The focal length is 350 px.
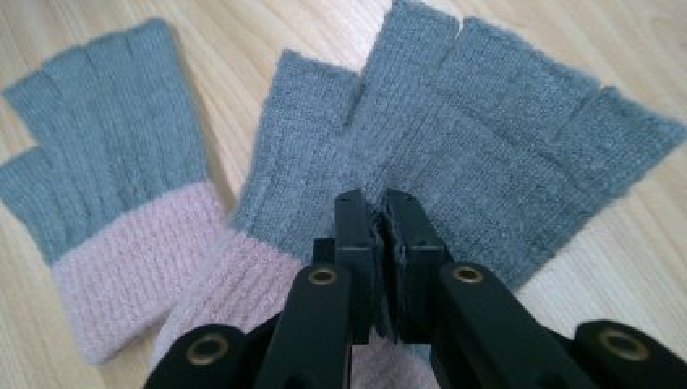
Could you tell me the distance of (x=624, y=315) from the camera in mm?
161

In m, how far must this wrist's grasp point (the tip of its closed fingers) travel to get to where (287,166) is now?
0.031

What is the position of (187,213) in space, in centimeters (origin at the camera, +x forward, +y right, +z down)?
(15.9, -7.1, 0.9)

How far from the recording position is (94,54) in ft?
0.620

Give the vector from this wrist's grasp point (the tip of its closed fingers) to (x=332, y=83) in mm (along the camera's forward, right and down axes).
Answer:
(1, -12, -42)

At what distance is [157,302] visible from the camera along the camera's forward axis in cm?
14.8

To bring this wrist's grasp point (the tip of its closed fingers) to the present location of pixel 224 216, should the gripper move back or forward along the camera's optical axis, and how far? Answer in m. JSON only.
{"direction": "forward", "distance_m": 0.050}

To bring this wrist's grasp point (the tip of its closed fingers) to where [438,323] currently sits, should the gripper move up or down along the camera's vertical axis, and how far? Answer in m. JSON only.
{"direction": "down", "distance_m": 0.019}

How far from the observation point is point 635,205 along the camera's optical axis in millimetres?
170

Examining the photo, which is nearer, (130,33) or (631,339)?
(631,339)

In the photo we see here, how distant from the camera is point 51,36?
20.1 cm

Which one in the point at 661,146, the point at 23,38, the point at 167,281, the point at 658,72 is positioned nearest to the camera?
the point at 661,146

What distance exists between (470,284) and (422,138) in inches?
2.12

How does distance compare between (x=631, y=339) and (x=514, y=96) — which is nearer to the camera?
(x=631, y=339)

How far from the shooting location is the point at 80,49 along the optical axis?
0.621 feet

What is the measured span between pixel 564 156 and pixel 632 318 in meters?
0.116

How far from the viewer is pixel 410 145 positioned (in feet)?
0.351

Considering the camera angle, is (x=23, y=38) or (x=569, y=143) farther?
(x=23, y=38)

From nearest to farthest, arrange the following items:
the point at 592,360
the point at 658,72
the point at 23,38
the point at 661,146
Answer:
the point at 592,360 < the point at 661,146 < the point at 658,72 < the point at 23,38

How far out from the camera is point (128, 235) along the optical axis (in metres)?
0.157

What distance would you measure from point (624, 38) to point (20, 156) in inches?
12.66

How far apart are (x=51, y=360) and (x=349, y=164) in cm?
17.5

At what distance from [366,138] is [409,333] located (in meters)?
0.059

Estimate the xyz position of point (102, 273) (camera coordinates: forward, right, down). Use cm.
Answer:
(15.3, -10.5, 3.5)

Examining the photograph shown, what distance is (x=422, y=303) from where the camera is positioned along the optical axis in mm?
73

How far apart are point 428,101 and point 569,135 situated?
0.132 ft

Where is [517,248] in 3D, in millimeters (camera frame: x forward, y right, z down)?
(100, 50, 16)
